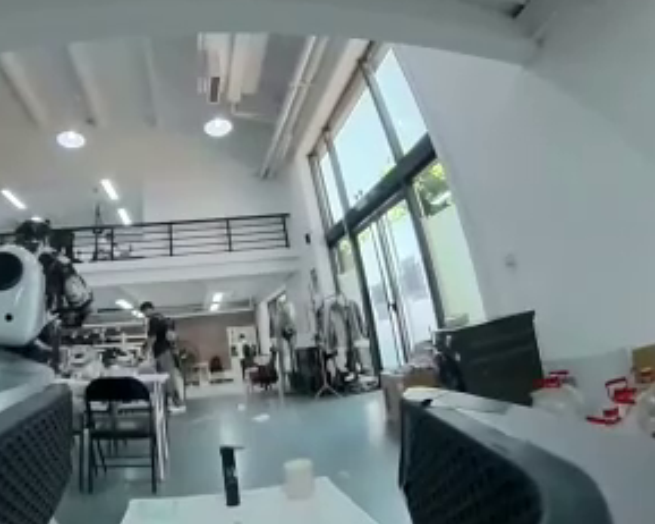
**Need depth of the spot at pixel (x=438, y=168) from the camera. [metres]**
Close to 3.677 m.

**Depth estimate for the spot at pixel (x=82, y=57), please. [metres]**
3.937 m, roughly.

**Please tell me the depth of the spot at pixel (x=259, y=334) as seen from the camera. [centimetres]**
695.8 cm, roughly.

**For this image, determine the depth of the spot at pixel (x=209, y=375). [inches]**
Approximately 258.1 in.

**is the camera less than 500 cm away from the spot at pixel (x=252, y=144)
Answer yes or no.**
No.

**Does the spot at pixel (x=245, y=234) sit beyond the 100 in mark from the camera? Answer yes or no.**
Yes.

